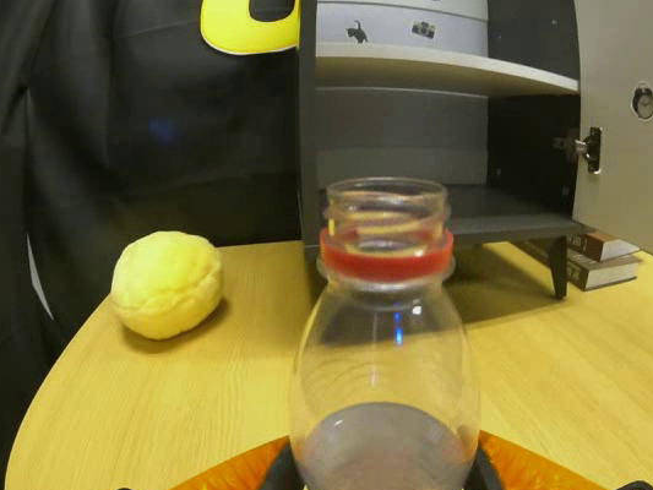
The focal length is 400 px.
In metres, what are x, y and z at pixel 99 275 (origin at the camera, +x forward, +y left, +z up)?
(0.854, 0.570, -0.081)

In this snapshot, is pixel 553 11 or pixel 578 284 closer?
pixel 553 11

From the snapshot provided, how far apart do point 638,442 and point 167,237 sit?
58.2 cm

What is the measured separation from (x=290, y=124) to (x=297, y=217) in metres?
0.23

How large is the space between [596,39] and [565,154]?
19.5 centimetres

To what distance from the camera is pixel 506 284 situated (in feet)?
1.88

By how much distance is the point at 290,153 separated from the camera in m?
0.81

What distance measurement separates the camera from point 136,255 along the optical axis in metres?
0.45

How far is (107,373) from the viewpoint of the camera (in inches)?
15.15

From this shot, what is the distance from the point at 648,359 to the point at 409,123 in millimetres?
551

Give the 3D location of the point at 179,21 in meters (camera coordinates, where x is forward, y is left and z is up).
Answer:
(0.669, 0.339, 0.541)

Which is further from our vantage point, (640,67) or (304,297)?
(304,297)

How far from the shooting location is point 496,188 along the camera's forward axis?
633mm

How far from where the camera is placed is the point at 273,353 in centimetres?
43.3

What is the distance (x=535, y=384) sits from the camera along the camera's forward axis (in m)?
0.34

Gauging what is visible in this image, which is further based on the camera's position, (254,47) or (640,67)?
(254,47)

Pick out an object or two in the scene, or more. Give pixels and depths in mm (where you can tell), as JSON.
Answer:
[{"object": "dark cabinet", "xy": [433, 48]}, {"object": "yellow ball", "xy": [166, 284], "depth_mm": 413}, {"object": "table", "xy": [641, 379], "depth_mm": 304}, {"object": "bottle", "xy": [384, 391]}]

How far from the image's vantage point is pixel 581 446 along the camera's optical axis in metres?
0.24
